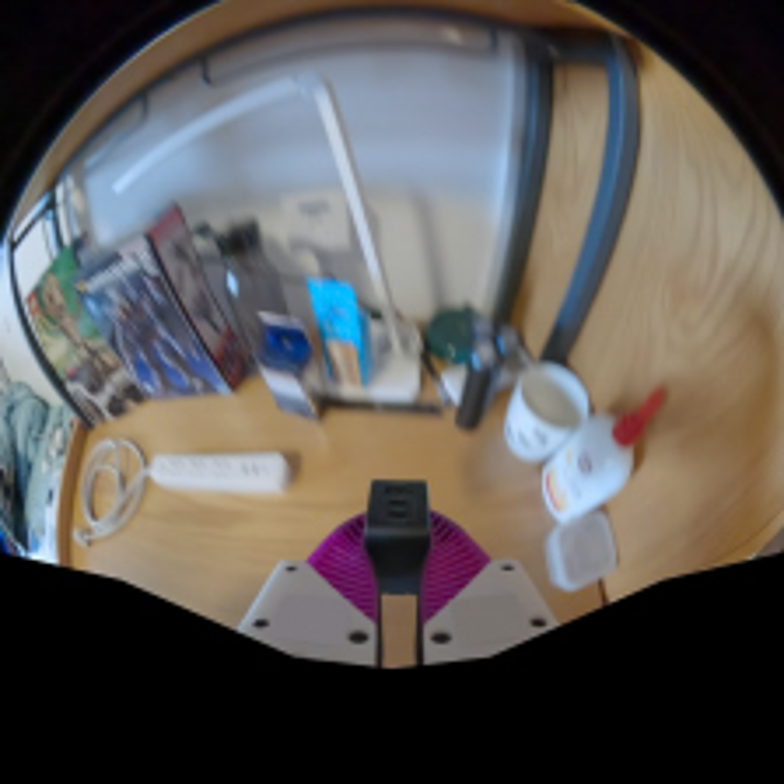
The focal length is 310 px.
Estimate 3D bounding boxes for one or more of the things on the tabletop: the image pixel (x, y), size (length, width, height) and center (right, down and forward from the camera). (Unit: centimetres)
- white glue bottle: [593, 467], [6.8, 5.5, 17.4], [19.9, 8.6, 26.5] cm
- black cylindrical object: [484, 365], [3.5, 1.8, 15.6], [9.6, 0.5, 34.0] cm
- white power strip: [225, 470], [24.0, 5.0, 2.8], [-24.2, 11.1, 35.1] cm

